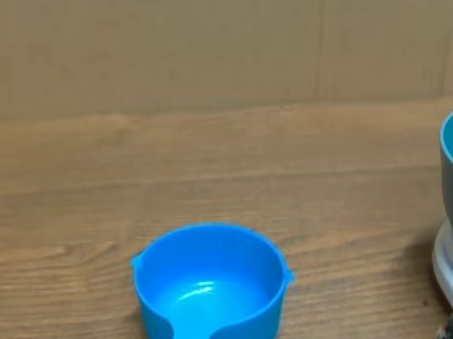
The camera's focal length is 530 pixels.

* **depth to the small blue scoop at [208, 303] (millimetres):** 330
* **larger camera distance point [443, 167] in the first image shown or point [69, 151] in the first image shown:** point [69, 151] in the first image shown
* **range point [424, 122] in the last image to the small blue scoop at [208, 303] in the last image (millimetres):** 352
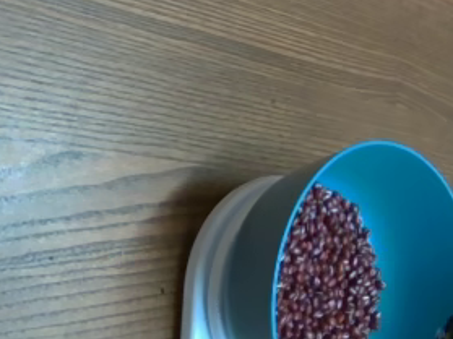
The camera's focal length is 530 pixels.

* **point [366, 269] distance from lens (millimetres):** 356
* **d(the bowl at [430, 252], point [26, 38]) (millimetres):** 278
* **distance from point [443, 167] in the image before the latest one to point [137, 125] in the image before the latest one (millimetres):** 361
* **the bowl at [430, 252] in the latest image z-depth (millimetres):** 346
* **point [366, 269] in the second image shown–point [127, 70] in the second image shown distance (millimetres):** 202
